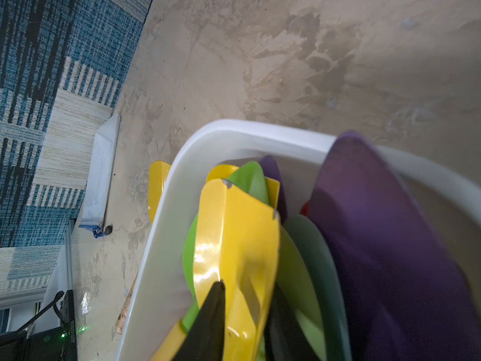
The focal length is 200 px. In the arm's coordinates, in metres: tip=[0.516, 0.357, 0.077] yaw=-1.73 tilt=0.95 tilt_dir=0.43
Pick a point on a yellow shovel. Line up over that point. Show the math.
Yellow shovel: at (239, 225)
Going straight down, the gripper lands at: (244, 294)
Gap right in the picture ~ -0.001 m
Gap up in the picture ~ 0.029 m
Picture right, in the arm's axes = (cos(yaw), sin(yaw)) = (cos(-1.73), sin(-1.73)) = (-0.159, -0.987)
Picture up, in the arm's axes = (-sin(yaw), cos(yaw)) = (0.987, -0.159)
Move = gap right * picture right + gap up * picture up = -0.001 * (-0.159, -0.987) + 0.029 * (0.987, -0.159) = (0.029, -0.004) m
Target = tip + move = (0.516, 0.357) + (0.029, -0.004) = (0.545, 0.353) m
Length of the move = sqrt(0.029**2 + (-0.004)**2) = 0.029 m
Lined up before moving (within 0.02 m)? 0.029 >= 0.02, so no
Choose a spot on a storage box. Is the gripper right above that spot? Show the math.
Storage box: at (239, 130)
Going straight down, the gripper lands at: (244, 294)
Gap right in the picture ~ 0.007 m (as if seen from straight overhead; perspective puts the point's pixel left of the landing spot)
Gap up in the picture ~ 0.072 m
Picture right, in the arm's axes = (cos(yaw), sin(yaw)) = (cos(-1.73), sin(-1.73)) = (-0.159, -0.987)
Picture up, in the arm's axes = (-sin(yaw), cos(yaw)) = (0.987, -0.159)
Move = gap right * picture right + gap up * picture up = 0.007 * (-0.159, -0.987) + 0.072 * (0.987, -0.159) = (0.070, -0.018) m
Target = tip + move = (0.516, 0.357) + (0.070, -0.018) = (0.586, 0.339) m
Length of the move = sqrt(0.070**2 + (-0.018)**2) = 0.072 m
Lined up (within 0.02 m)? 0.072 >= 0.02, so no
